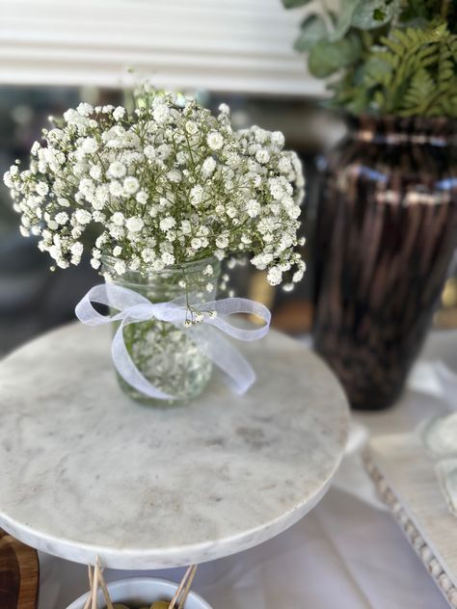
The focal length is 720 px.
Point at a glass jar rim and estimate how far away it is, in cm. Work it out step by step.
Location: (169, 268)
Opposite edges: (101, 263), (220, 265)
Span in the image = sqrt((220 - 101)^2 + (265 - 263)^2) = 119 px
Real span: about 8.3 cm
Distance from the camera = focal length * real span / span in the image = 720 * 8.3 / 119 = 50.2 cm
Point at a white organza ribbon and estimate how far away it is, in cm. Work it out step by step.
Location: (177, 318)
Opposite edges: (75, 312), (264, 335)
Span in the image = sqrt((264 - 75)^2 + (335 - 312)^2) = 190 px
Real span: about 13.8 cm
Distance from the camera = focal length * real span / span in the image = 720 * 13.8 / 190 = 52.3 cm
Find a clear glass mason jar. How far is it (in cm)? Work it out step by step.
Location: (167, 338)
Opposite edges: (167, 267), (169, 404)
Span in the image = sqrt((169 - 167)^2 + (404 - 267)^2) = 137 px
Real span: about 10.3 cm
Distance from the camera = focal length * real span / span in the image = 720 * 10.3 / 137 = 54.1 cm
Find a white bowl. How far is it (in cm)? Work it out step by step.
Location: (142, 593)
Opposite edges: (74, 600), (211, 608)
Span in the image = sqrt((211 - 74)^2 + (608 - 600)^2) = 137 px
Real span: about 9.3 cm
Distance from the camera = focal length * real span / span in the image = 720 * 9.3 / 137 = 48.9 cm
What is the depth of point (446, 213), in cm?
62.0
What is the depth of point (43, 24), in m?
0.71
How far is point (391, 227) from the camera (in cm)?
63.0
